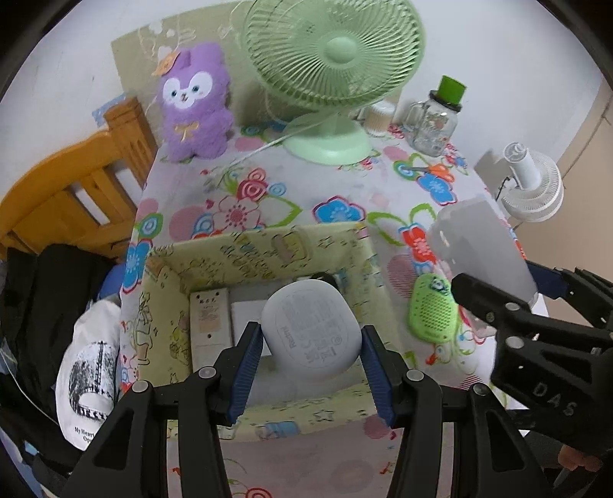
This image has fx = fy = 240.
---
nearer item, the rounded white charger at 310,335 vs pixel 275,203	The rounded white charger at 310,335.
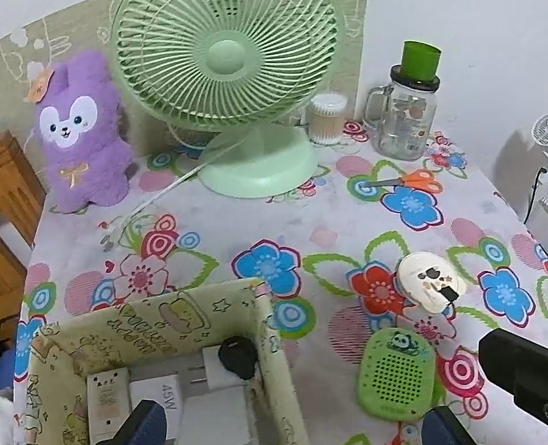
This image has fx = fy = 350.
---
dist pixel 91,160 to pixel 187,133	7.0 in.
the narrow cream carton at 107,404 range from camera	9.9 in.
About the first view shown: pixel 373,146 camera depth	16.3 in.
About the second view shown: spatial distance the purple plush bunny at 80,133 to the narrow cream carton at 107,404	13.2 in.
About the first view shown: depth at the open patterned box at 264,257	8.3 in.
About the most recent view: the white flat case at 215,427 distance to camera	8.0 in.
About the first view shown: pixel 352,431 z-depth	8.0 in.
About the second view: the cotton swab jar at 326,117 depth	20.4 in.
